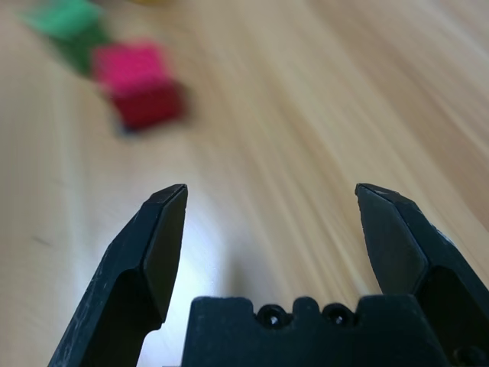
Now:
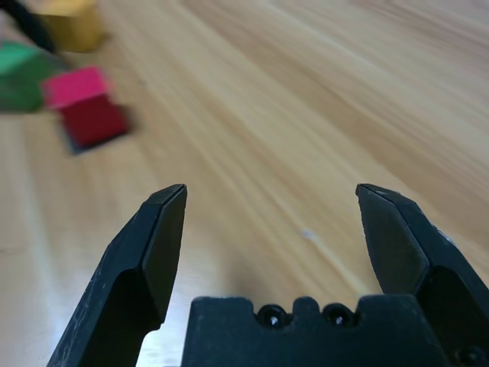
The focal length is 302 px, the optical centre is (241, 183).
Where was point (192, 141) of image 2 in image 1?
[248, 140]
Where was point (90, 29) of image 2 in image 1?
out of view
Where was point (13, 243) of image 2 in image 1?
[56, 229]
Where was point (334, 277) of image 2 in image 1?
hidden
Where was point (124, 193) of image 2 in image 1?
hidden
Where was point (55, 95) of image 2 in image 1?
[106, 72]
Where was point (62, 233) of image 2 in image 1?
[101, 228]
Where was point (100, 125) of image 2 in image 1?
[151, 107]
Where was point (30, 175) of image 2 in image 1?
[77, 153]
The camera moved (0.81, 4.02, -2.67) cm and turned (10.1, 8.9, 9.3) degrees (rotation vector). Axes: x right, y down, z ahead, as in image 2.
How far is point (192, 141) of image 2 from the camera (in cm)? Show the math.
In image 1: (248, 140)
Lens distortion: small
Corrected for the turn = (248, 140) rotated by (-10.1, -8.9, -9.3) degrees = (198, 197)
Disparity in y = 197 − 141 = 56 px
Pixels from centre = 197 − 183 = 14 px
Depth = (focal length × move down − pixels from centre × move ahead) ÷ disparity = (302 × 4.02 − 14 × (-2.67)) ÷ 56 = (1214.04 − (-37.38)) ÷ 56 = 1251.42 ÷ 56 = 22.3 cm
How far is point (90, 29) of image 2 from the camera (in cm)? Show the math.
In image 1: out of view, so can't triangulate
Depth by eye ≈ 31.0 cm
